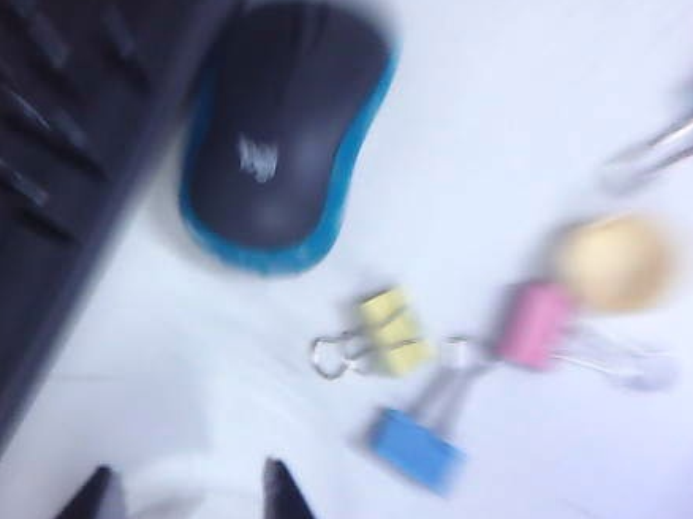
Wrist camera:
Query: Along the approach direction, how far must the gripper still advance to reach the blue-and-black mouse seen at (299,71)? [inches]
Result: 5.7
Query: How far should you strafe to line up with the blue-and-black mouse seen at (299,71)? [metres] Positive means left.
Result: -0.018
